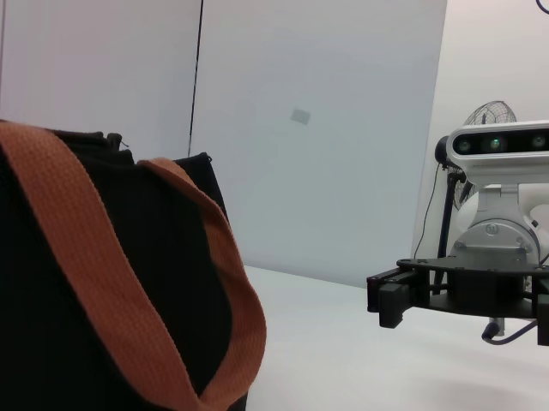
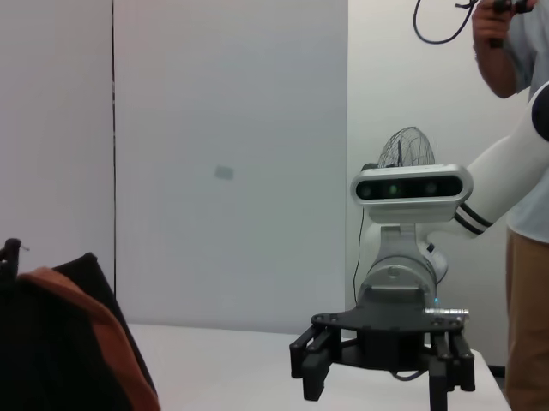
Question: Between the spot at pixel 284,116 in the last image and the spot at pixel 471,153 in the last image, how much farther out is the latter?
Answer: Around 121.6 centimetres, I think.

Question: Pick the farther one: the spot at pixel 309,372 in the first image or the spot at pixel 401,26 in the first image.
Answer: That's the spot at pixel 401,26 in the first image.

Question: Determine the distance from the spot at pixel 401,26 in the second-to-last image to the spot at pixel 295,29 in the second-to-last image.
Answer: 16.4 centimetres or so.

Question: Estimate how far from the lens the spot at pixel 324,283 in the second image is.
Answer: 84.2 centimetres.

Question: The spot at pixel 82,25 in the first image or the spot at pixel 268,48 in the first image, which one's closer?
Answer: The nearer one is the spot at pixel 82,25 in the first image.

